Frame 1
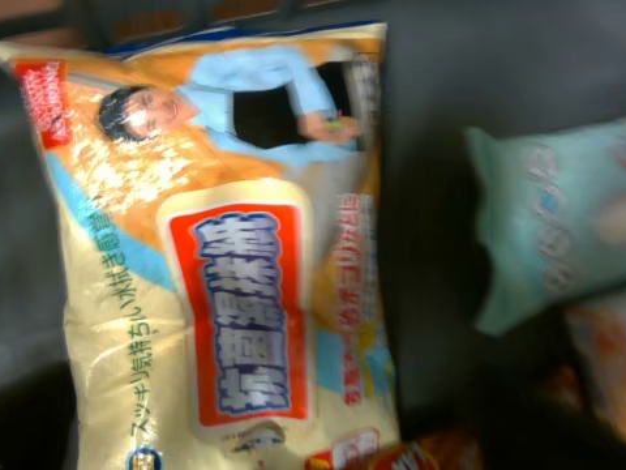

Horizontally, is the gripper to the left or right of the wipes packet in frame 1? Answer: left
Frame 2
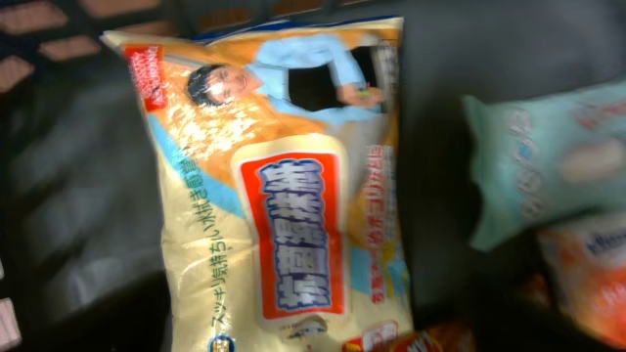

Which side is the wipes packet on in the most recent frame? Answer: right
